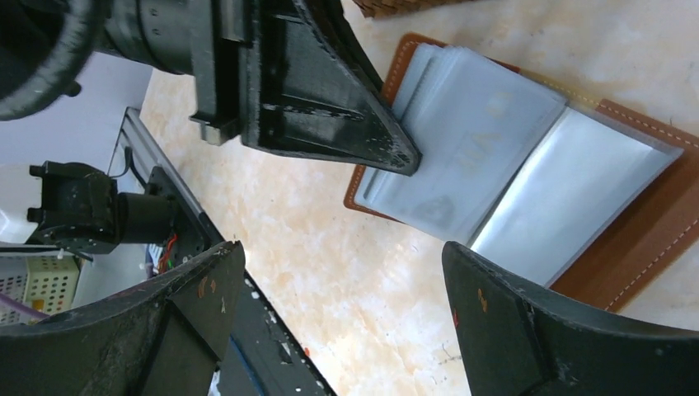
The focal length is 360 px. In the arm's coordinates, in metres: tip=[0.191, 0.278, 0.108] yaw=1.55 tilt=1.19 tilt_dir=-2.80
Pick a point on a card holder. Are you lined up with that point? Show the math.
Card holder: pixel (605, 276)
Spot straight below the gripper: (445, 255)
Gap right in the image ≈ 0.083 m
Gap up in the image ≈ -0.011 m
Image right, in the arm's axes = (cos(yaw), sin(yaw)) = (cos(1.55), sin(1.55)) = (0.021, 1.000)
Image up, in the arm's axes = (-sin(yaw), cos(yaw)) = (-1.000, 0.021)
Move = gap right * image right + gap up * image up = 0.083 * (0.021, 1.000) + (-0.011) * (-1.000, 0.021) = (0.013, 0.083) m
New position = tip + move = (0.191, 0.278) + (0.013, 0.083) = (0.204, 0.361) m
Distance to move = sqrt(0.013^2 + 0.083^2) = 0.084 m
Lined up (within 0.02 m)? 0.084 >= 0.02, so no
